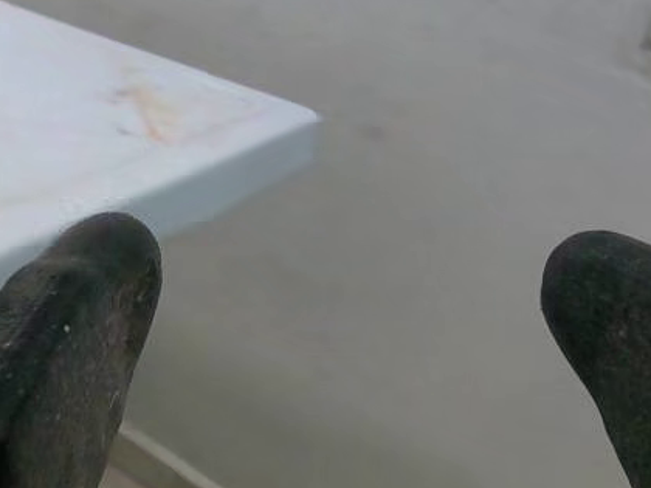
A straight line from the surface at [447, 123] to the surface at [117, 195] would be 13.6in long.
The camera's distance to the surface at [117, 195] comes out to 13.8in.
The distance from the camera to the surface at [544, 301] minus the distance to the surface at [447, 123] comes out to -19.1in.
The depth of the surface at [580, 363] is 3.8in.
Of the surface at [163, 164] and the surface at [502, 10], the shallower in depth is the surface at [163, 164].
